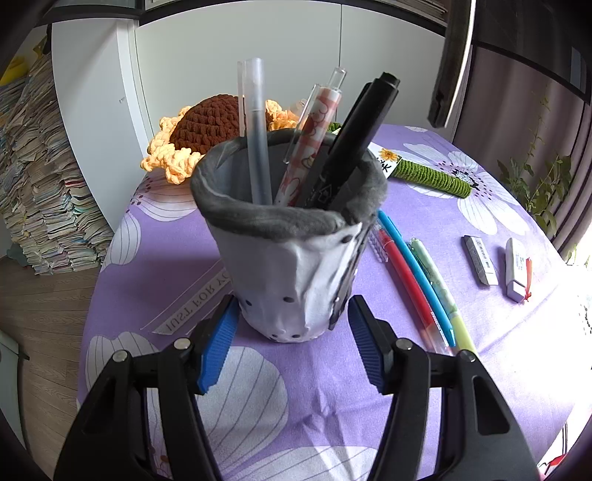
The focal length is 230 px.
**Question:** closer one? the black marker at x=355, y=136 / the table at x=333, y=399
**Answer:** the black marker

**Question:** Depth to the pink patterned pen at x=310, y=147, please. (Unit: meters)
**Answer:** 0.091 meters

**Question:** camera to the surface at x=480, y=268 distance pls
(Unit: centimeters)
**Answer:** 15.5 centimeters

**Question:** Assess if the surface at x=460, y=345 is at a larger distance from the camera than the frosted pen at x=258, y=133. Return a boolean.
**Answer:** true

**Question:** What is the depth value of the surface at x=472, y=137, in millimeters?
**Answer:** 631 millimeters

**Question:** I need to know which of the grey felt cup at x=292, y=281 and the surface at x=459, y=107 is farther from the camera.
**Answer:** the surface at x=459, y=107

